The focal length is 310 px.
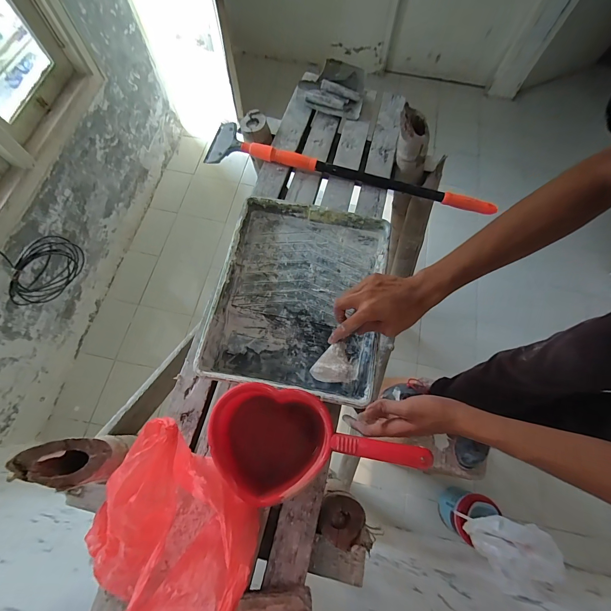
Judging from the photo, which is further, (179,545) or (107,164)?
(107,164)

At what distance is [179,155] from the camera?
201.3 cm

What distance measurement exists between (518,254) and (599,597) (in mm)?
1504

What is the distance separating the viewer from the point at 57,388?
4.797 feet

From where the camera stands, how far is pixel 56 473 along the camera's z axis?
382 mm

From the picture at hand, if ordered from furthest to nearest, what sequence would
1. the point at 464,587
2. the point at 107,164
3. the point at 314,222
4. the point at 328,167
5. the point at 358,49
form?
the point at 358,49
the point at 107,164
the point at 464,587
the point at 328,167
the point at 314,222

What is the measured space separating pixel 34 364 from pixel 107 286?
501 mm

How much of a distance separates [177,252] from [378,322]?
70.08 inches

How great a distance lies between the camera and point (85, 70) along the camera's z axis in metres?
1.314

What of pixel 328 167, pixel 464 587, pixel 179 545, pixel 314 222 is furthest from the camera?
pixel 464 587

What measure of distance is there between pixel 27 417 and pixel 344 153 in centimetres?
166.8

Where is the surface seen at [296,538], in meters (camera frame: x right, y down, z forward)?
(-0.013, 0.351, 0.463)

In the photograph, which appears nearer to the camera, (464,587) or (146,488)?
(146,488)

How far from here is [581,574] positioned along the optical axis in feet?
4.038

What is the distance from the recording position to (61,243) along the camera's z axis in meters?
1.226

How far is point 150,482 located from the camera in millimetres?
343

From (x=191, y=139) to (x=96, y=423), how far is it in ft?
5.981

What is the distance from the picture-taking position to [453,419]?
385 millimetres

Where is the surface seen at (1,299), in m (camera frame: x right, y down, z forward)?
(-1.118, -0.022, 1.130)

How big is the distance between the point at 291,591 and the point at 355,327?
1.264 feet

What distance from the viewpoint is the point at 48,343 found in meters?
1.378

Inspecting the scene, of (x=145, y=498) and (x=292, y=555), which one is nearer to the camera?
(x=145, y=498)

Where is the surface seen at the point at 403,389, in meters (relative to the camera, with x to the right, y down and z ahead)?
(0.338, 0.290, 1.059)
